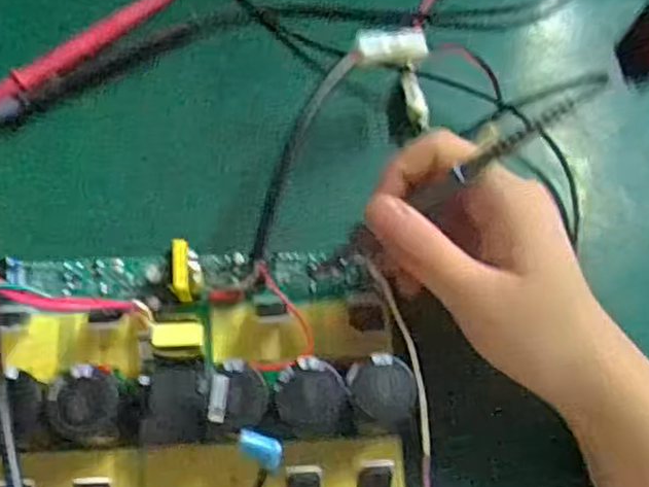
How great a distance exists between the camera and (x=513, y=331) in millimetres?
283

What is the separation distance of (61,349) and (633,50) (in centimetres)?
34.8

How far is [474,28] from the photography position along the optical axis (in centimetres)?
42.9

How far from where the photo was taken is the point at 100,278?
0.348 metres

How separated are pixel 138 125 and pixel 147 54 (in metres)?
0.042

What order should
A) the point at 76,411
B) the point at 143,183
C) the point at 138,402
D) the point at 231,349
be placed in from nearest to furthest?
1. the point at 76,411
2. the point at 138,402
3. the point at 231,349
4. the point at 143,183

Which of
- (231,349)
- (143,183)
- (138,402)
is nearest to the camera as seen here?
(138,402)

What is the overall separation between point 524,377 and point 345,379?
7.4cm

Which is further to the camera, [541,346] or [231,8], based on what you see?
[231,8]

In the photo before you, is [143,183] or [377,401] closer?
[377,401]

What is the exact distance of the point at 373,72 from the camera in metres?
0.395

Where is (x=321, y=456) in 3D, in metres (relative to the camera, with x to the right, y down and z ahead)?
(-0.002, 0.100, 0.329)

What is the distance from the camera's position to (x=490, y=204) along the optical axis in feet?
0.963

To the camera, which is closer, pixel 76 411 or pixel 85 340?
pixel 76 411

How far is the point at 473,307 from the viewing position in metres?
0.283

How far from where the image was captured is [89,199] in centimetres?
37.6

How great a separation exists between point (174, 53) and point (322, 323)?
0.177 m

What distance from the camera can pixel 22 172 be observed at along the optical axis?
0.372 meters

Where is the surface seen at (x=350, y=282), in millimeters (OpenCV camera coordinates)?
(13, 20, 353)

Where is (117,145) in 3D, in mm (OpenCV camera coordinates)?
(-113, -53, 385)

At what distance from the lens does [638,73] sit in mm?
412

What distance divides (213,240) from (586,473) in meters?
0.212

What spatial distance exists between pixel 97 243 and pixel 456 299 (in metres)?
0.193
